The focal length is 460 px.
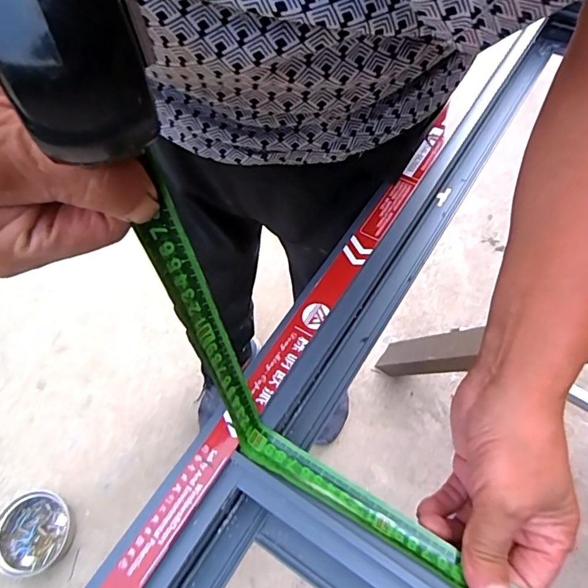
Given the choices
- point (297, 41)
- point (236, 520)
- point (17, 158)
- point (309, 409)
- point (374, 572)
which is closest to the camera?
point (17, 158)

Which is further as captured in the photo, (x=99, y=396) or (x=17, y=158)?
(x=99, y=396)

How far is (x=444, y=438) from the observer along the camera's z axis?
1.059 m

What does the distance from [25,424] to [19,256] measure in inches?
45.16

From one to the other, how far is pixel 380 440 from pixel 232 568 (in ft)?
2.640

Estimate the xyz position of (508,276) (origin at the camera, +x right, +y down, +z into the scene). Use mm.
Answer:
(143, -11, 306)

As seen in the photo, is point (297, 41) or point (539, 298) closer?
point (297, 41)

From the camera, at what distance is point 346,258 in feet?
1.259

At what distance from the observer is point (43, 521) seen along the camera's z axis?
1004 mm

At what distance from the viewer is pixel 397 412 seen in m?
1.109

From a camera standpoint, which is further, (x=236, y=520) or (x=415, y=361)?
(x=415, y=361)

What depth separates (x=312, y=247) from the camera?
49.9cm

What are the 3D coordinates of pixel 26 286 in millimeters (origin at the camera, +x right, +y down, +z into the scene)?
(-759, -21, 1301)

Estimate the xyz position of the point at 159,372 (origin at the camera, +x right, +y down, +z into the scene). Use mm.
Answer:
(-354, 207, 1201)

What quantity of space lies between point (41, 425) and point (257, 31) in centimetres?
117.1

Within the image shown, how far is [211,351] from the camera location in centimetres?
27.3

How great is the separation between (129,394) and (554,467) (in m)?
1.089

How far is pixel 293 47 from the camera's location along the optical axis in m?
0.253

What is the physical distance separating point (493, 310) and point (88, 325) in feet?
3.874

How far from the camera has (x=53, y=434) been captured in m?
1.119

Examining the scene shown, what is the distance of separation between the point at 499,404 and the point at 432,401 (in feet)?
2.890

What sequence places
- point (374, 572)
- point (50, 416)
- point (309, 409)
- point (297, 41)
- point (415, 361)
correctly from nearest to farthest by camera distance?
point (297, 41)
point (374, 572)
point (309, 409)
point (415, 361)
point (50, 416)

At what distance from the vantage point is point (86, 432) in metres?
1.122
